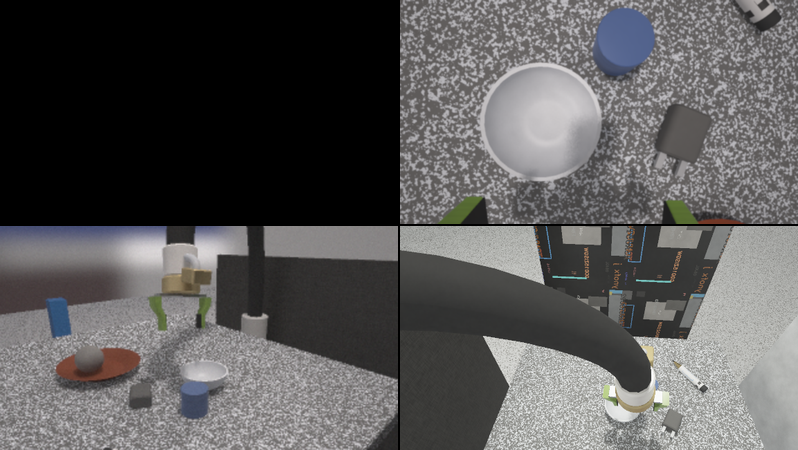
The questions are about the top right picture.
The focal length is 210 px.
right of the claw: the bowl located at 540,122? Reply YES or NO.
NO
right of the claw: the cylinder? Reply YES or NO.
YES
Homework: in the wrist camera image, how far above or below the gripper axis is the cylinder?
7.9 cm up
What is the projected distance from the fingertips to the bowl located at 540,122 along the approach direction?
about 10.3 cm
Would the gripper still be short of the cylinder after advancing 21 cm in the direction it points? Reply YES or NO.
NO
